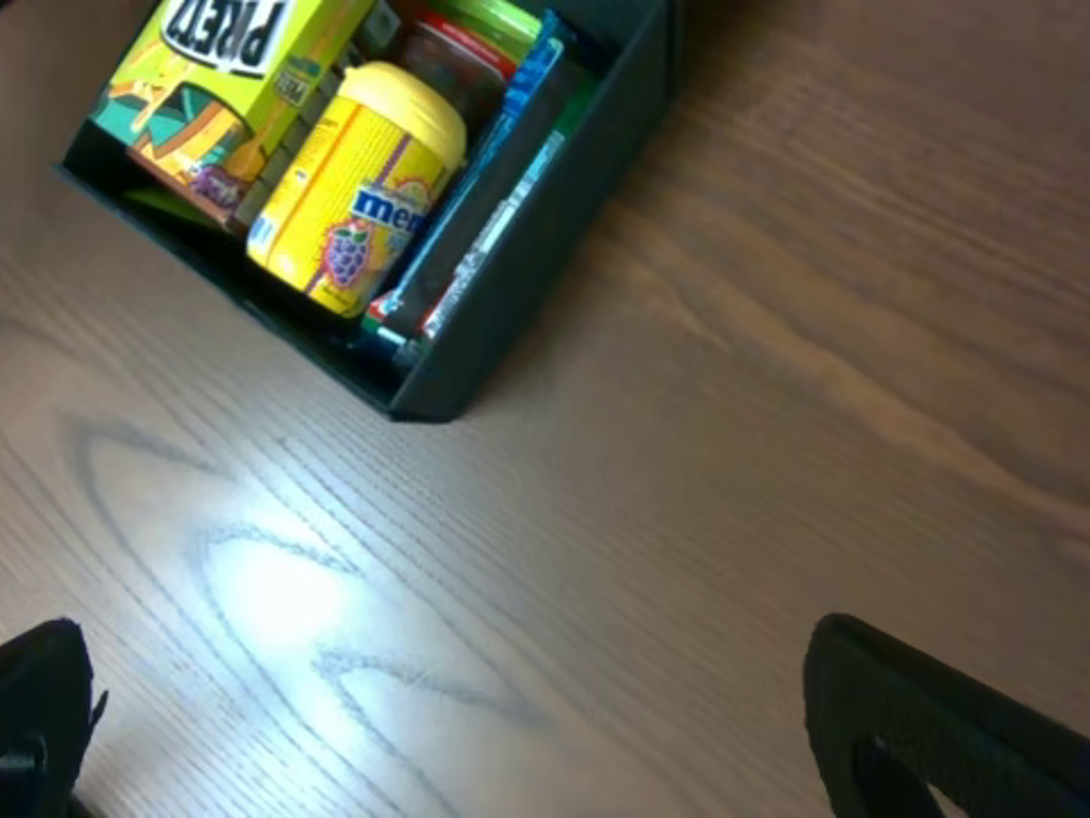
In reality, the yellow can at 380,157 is 2 inches wide.
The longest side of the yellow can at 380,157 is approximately 4 inches.
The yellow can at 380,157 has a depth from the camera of 11 inches.
